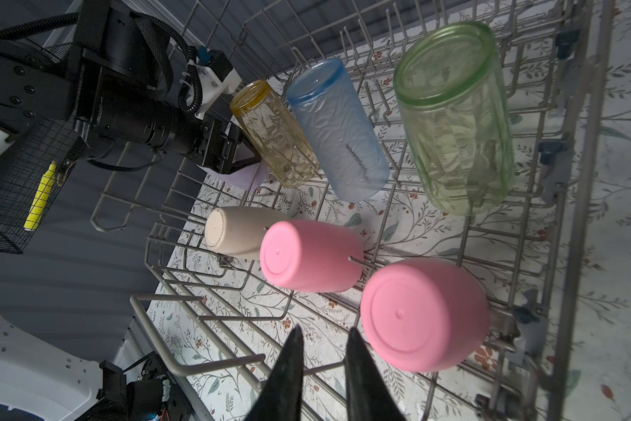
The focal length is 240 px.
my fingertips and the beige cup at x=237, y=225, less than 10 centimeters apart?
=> no
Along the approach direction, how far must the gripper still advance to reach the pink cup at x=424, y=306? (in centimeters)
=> 3.5 centimeters
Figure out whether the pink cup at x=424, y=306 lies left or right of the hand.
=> right
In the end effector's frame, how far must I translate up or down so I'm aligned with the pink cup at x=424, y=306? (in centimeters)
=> down 2.0 centimeters
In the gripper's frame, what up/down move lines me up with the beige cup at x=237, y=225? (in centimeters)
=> down 6.3 centimeters
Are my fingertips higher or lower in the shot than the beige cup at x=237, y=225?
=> lower
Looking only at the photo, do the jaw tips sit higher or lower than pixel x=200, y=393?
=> higher
